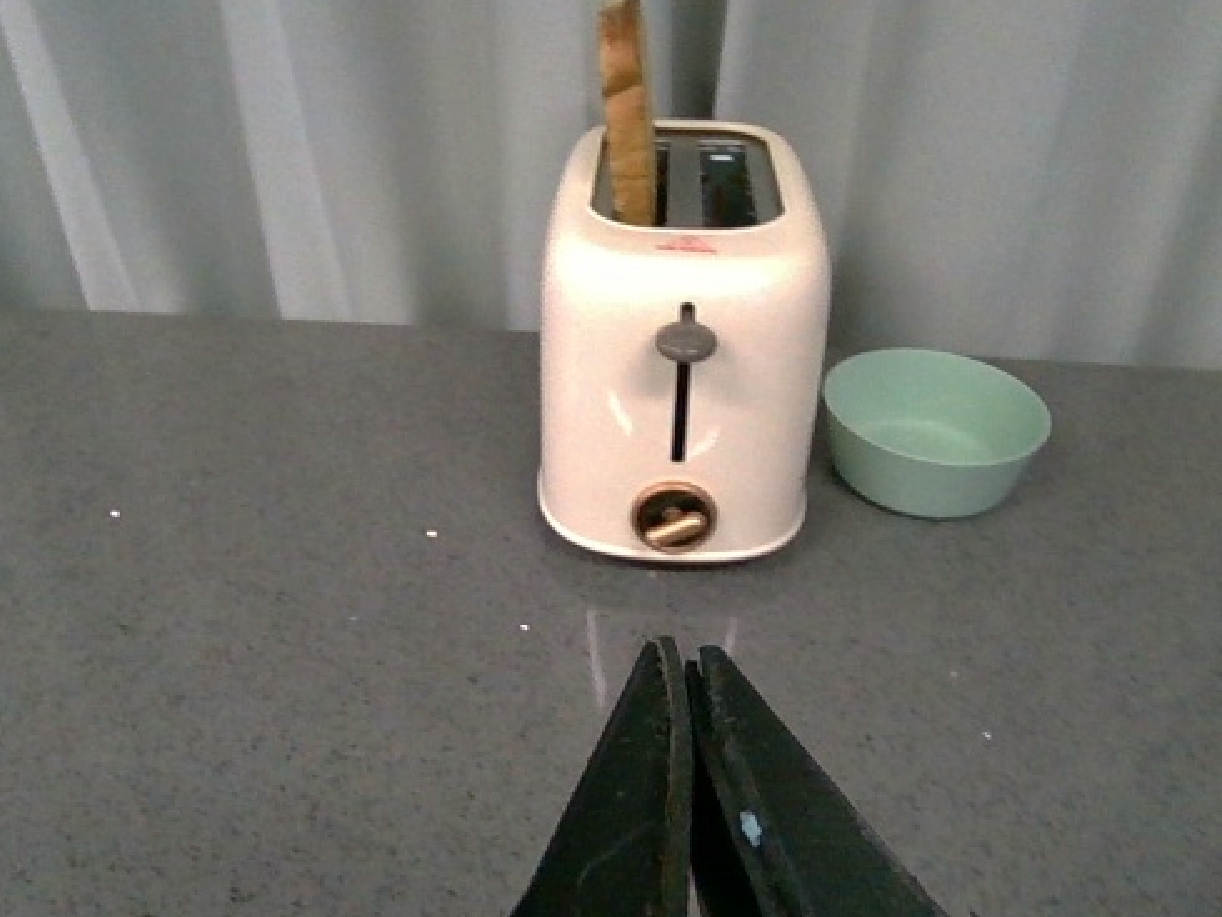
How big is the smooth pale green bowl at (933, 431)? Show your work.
Physical size ≈ 11.1 cm
Edges: (830, 426), (1042, 442)
Apparent size = √((1042 − 830)² + (442 − 426)²) = 213 px
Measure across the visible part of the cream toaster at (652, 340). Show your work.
Physical size ≈ 12.4 cm
Edges: (540, 339), (822, 343)
Apparent size = √((822 − 540)² + (343 − 339)²) = 282 px
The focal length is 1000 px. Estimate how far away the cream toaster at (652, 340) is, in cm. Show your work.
Distance from the camera = focal length × physical size ÷ apparent size = 1000 × 12.4 ÷ 282 = 44.0 cm
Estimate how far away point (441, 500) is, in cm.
54.5
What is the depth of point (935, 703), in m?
0.426
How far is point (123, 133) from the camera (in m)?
0.656
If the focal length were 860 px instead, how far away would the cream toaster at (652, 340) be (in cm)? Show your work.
Distance from the camera = focal length × physical size ÷ apparent size = 860 × 12.4 ÷ 282 = 37.8 cm
